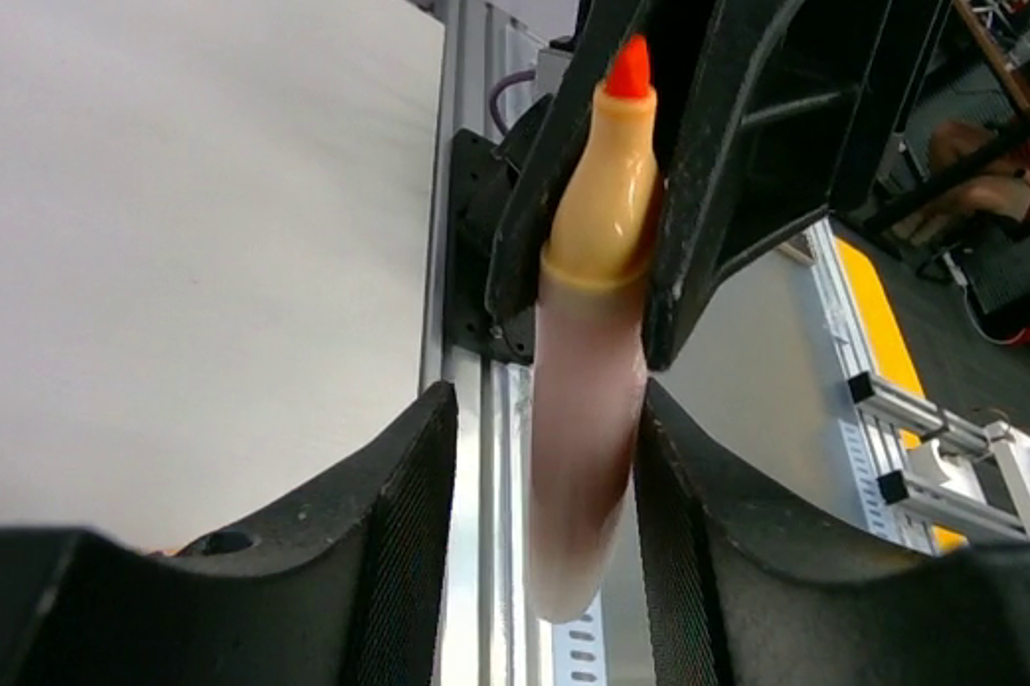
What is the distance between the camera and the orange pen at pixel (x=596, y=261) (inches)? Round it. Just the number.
4

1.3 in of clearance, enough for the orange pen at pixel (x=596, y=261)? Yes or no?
Yes.

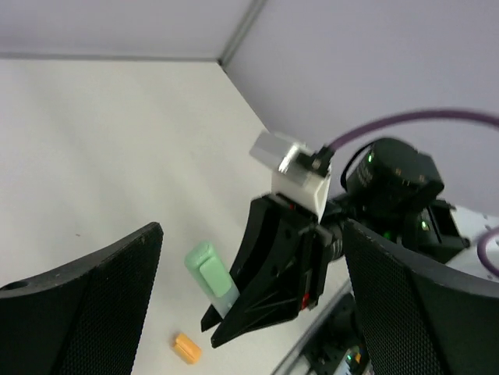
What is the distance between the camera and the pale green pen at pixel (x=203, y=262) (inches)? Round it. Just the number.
8

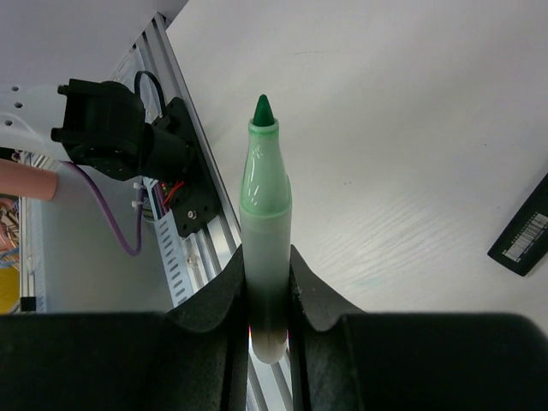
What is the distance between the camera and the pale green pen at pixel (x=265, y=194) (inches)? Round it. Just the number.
3

